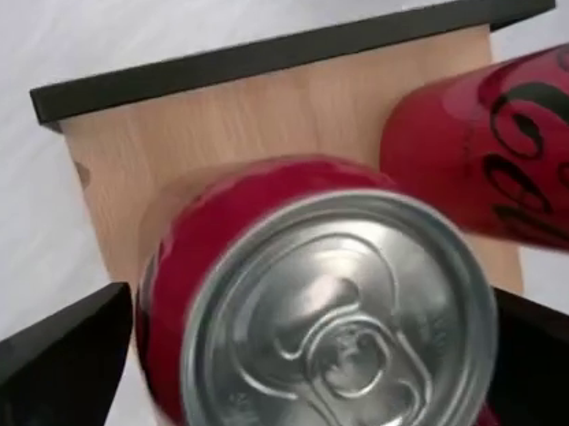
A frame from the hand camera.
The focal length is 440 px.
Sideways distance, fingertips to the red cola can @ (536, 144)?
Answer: For the red cola can @ (536, 144): 0.070m right.
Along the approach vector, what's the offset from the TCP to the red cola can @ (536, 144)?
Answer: Something like 0.028m.
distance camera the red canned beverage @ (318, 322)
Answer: Depth: 0.074m.
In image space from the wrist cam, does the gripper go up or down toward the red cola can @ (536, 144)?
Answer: In the picture, up.
